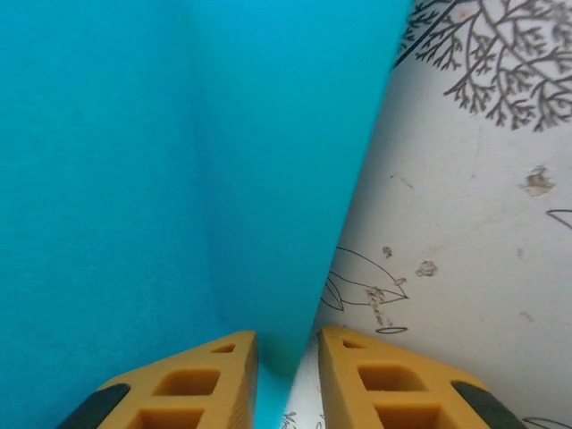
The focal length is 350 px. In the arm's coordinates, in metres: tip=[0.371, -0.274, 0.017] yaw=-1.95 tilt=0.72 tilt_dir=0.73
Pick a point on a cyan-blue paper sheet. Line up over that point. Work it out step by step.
Cyan-blue paper sheet: at (183, 138)
Going straight down, the gripper lands at: (293, 342)
Error right in the picture ≈ -0.023 m
Error up in the picture ≈ 0.054 m
Picture right, in the arm's axes = (cos(yaw), sin(yaw)) = (cos(-1.95), sin(-1.95)) = (-0.370, -0.929)
Picture up, in the arm's axes = (-sin(yaw), cos(yaw)) = (0.929, -0.370)
Move = error right · picture right + error up · picture up = -0.023 · (-0.370, -0.929) + 0.054 · (0.929, -0.370) = (0.059, 0.001) m
Target = tip + move = (0.371, -0.274) + (0.059, 0.001) = (0.430, -0.273) m
Distance to move = √(0.059² + 0.001²) = 0.059 m
Already lined up (within 0.02 m)? 0.059 ≥ 0.02, so no
